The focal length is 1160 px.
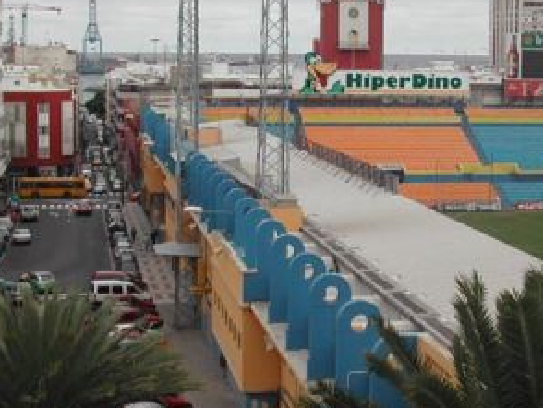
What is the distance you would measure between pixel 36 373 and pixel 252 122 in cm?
5545

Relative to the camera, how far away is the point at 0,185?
78.4 metres

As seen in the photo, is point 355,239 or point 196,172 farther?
point 196,172

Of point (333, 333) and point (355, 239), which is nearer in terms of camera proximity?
point (333, 333)

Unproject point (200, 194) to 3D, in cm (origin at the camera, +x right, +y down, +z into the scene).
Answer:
(-229, -30, 3730)

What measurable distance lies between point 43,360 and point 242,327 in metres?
9.60

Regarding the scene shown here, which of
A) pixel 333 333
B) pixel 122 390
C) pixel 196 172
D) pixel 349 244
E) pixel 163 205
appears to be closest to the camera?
pixel 122 390

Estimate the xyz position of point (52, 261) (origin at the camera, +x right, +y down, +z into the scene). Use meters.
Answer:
(-9.78, 2.55, 52.15)

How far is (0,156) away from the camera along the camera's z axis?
69.1 metres

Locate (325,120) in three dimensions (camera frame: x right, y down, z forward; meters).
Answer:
(3.61, -5.50, 76.33)

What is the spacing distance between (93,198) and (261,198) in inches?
1868

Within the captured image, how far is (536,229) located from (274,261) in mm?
37070

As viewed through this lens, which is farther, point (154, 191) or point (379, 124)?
point (379, 124)

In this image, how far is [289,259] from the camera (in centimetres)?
2126

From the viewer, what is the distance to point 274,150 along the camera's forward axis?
41215mm

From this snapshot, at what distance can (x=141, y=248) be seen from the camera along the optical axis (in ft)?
187

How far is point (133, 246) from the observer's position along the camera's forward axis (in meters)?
56.9

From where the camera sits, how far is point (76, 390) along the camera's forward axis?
47.3 feet

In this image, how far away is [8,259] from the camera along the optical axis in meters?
52.9

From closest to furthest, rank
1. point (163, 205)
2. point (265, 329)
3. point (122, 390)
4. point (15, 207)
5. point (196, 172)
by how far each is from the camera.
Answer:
point (122, 390), point (265, 329), point (196, 172), point (163, 205), point (15, 207)

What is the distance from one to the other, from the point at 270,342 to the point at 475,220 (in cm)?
3971

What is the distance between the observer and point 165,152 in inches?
2090

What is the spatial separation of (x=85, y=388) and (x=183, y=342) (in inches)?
922
